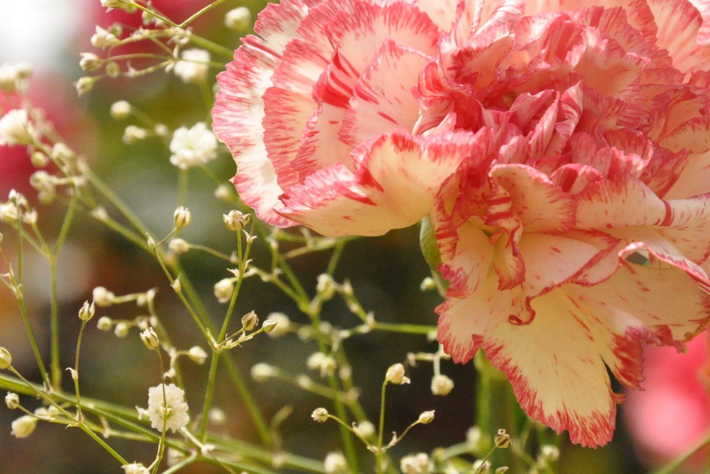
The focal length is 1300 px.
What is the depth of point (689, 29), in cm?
15.3
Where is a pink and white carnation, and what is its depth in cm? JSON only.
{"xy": [540, 139], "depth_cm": 14.4}
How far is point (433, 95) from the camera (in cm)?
14.7
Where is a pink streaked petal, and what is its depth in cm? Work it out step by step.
Position in the image: (376, 184)
Edges: (285, 216), (474, 137)
Size in pixels = √((474 − 285)² + (216 − 137)²) = 205 px
Physical size ≈ 2.2 cm
Depth = focal length × physical size ÷ size in pixels = 1300 × 2.2 ÷ 205 = 14.0 cm
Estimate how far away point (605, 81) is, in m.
0.150
